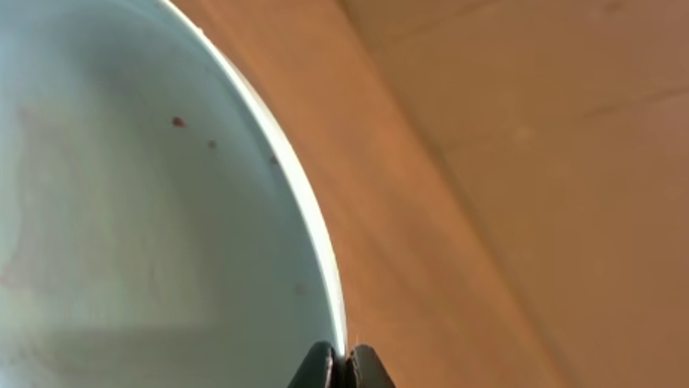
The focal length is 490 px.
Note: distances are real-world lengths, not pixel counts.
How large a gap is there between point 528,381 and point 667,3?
494mm

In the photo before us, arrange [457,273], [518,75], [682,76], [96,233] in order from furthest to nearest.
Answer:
[457,273] → [518,75] → [682,76] → [96,233]

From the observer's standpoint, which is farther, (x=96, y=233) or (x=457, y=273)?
(x=457, y=273)

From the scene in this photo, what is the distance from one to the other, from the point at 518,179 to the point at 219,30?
0.372 meters

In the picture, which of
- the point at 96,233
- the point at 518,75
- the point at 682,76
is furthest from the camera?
the point at 518,75

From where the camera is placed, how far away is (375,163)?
19.47 inches

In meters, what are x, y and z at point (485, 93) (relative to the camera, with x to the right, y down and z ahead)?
(0.148, -0.105, 0.508)

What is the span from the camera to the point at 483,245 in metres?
0.639

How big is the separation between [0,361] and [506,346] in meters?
0.612

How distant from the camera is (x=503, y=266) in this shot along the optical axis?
669mm

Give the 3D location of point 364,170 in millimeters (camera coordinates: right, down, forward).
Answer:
(20, -23, 480)

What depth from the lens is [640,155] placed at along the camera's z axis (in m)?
0.479

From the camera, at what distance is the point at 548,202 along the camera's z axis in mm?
568

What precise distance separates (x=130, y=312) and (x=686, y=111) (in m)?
0.488

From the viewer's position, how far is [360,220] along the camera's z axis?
459 mm

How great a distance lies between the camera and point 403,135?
54.3cm

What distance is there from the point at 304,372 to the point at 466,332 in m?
0.524

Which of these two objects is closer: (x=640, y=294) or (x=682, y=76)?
(x=682, y=76)

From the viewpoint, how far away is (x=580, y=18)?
1.369 ft

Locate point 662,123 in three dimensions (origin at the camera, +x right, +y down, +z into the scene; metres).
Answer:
(0.296, -0.066, 0.448)

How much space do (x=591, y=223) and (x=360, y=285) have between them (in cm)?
30.0

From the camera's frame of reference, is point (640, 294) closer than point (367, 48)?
No

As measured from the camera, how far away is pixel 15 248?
11.5 cm
